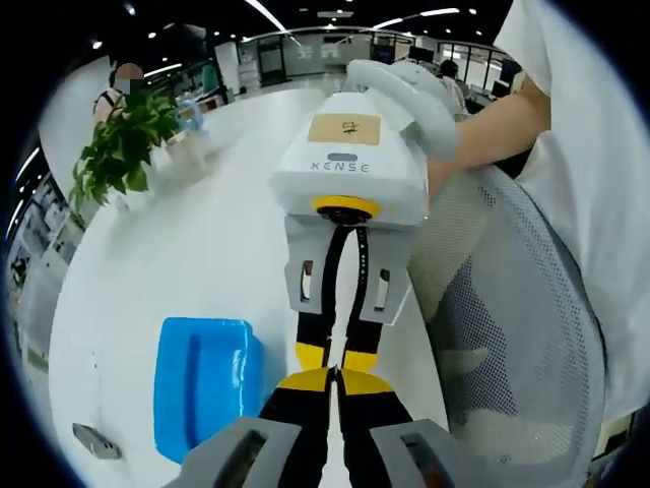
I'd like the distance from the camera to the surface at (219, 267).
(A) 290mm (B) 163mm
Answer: A
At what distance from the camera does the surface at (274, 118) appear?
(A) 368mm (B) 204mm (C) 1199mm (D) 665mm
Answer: D
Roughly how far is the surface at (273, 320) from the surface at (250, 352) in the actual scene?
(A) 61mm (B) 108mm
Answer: A
